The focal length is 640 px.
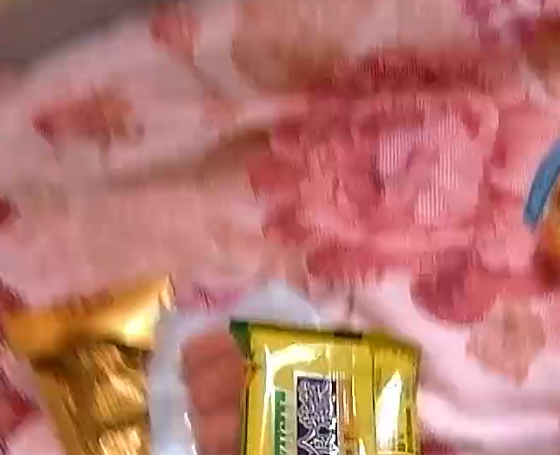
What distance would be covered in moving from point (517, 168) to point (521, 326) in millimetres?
79

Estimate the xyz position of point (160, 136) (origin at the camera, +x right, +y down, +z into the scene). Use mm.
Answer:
(-51, -40, 269)

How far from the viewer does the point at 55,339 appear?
0.696 ft

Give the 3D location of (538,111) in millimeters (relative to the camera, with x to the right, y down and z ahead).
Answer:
(114, -56, 268)

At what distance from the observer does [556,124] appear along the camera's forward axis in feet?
0.860

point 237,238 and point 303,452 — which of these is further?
point 237,238

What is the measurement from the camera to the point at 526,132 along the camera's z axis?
261 mm

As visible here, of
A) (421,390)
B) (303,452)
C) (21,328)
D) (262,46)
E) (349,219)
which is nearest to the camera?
(303,452)

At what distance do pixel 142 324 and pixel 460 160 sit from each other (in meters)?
0.141

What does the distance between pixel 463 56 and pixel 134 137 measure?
0.489ft

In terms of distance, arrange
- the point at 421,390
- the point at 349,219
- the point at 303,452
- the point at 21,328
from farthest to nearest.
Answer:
the point at 349,219 → the point at 21,328 → the point at 421,390 → the point at 303,452

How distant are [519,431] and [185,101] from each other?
189 millimetres

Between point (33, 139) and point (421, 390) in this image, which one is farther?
point (33, 139)

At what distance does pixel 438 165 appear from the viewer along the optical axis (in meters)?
0.253

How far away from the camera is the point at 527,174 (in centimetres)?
24.7

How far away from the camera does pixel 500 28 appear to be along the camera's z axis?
272mm

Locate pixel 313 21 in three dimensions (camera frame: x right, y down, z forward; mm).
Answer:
(13, -92, 273)

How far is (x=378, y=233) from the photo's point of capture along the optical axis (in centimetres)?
23.5

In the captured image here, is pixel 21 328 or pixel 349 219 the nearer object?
pixel 21 328

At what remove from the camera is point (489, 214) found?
0.234 metres

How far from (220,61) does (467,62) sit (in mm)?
110

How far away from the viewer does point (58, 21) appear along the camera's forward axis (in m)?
0.285

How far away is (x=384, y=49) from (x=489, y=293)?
123mm
